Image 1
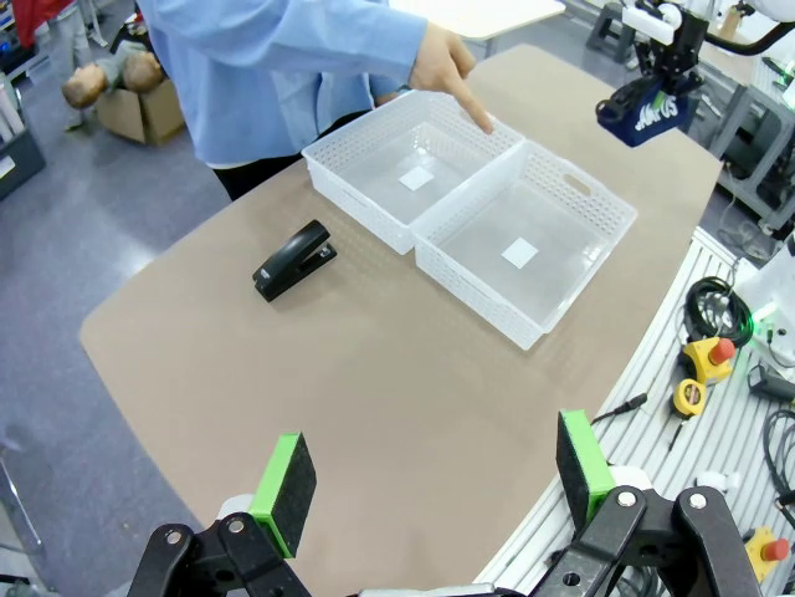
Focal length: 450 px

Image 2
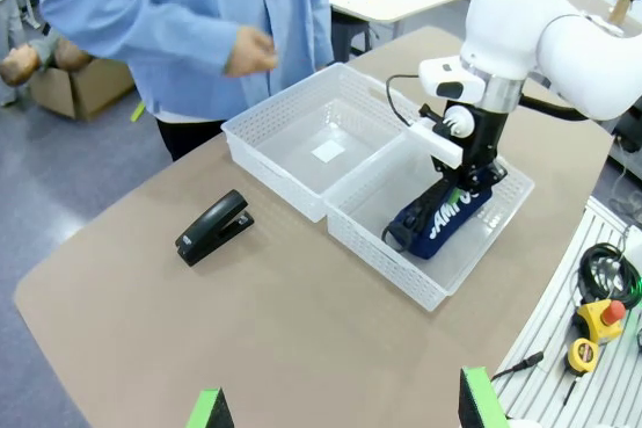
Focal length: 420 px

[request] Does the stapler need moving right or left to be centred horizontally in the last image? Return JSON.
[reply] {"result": "right"}
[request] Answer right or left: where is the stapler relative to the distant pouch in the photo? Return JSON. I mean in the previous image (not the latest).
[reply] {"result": "left"}
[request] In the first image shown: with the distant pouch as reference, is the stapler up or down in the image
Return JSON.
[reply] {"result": "down"}
